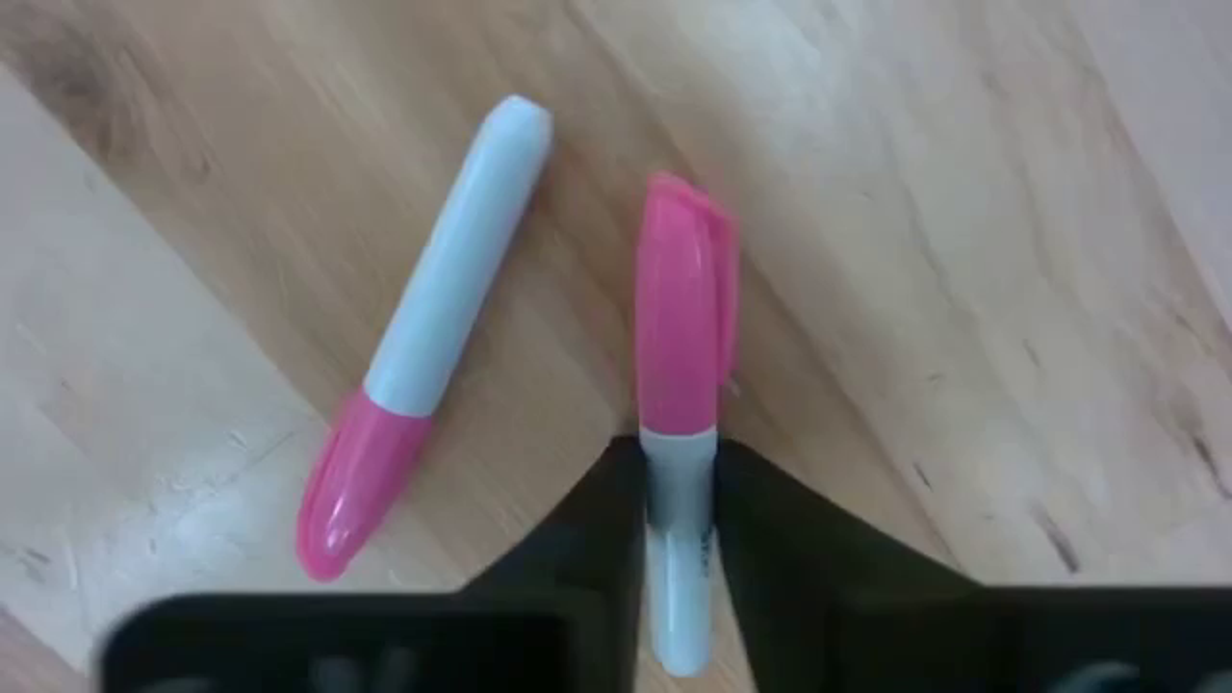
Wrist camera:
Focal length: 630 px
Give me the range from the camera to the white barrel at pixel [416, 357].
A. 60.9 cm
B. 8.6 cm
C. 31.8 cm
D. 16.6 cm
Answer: B
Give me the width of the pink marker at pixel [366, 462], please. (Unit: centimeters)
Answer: 1.1 cm
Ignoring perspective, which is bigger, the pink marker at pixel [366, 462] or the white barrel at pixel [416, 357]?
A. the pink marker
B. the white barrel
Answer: A
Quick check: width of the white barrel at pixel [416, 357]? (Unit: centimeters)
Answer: 1.0 cm
